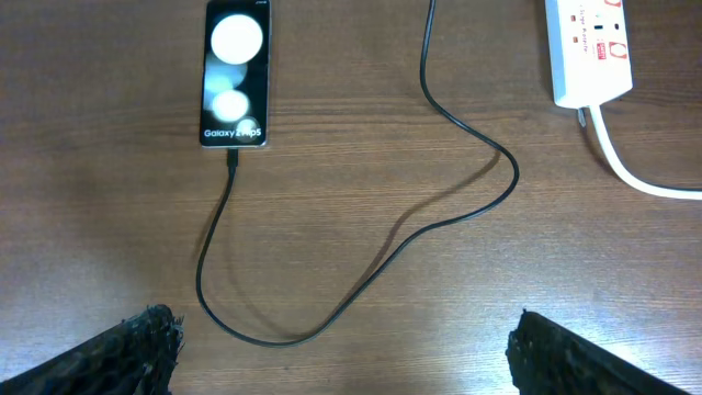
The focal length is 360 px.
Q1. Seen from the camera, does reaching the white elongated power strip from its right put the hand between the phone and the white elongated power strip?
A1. no

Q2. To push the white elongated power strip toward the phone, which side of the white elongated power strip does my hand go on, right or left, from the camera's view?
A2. right

